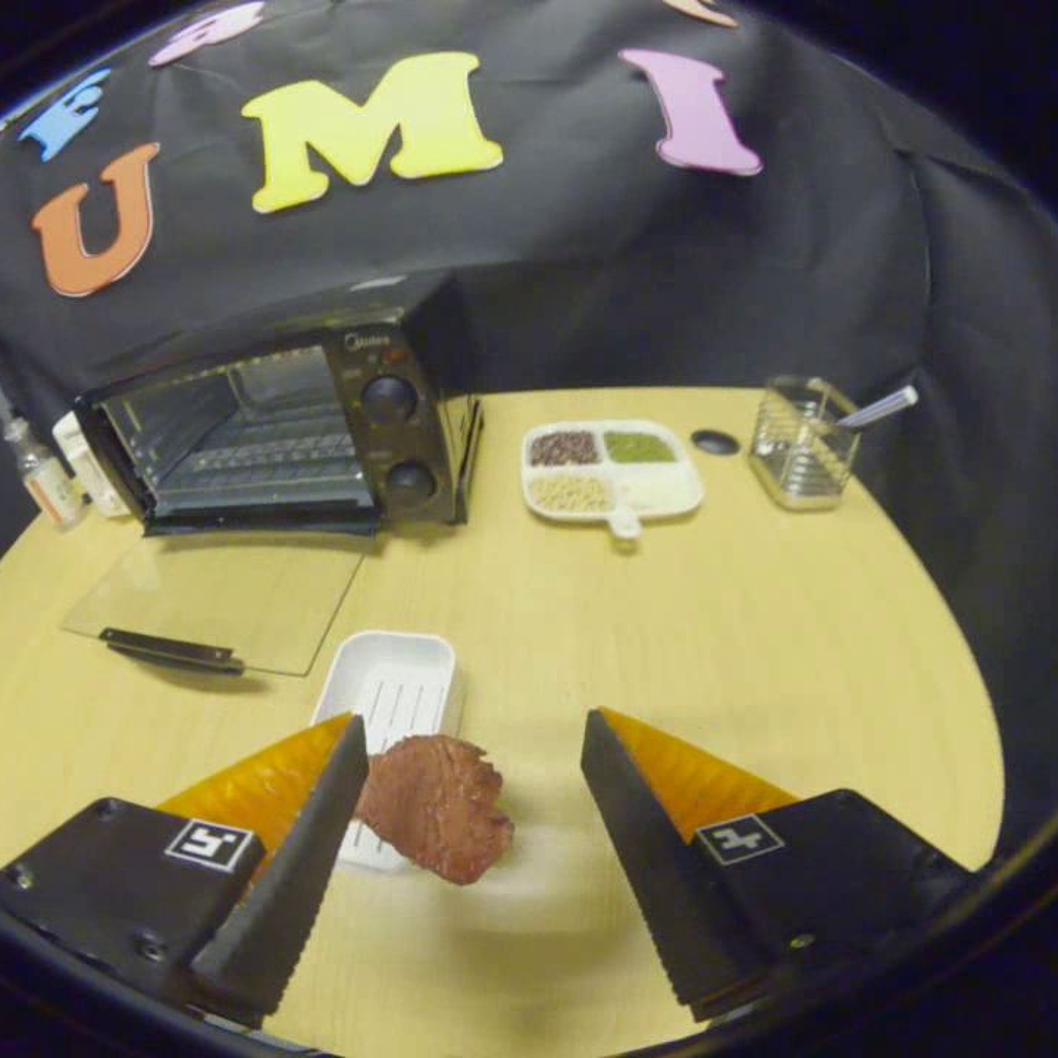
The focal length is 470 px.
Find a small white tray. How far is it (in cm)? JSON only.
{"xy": [656, 490], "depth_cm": 36.9}
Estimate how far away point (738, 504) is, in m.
0.362
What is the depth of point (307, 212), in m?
0.459
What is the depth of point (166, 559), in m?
0.407
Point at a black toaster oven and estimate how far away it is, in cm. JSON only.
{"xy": [296, 416], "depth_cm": 49.6}
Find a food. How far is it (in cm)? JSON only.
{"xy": [570, 494], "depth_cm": 37.7}
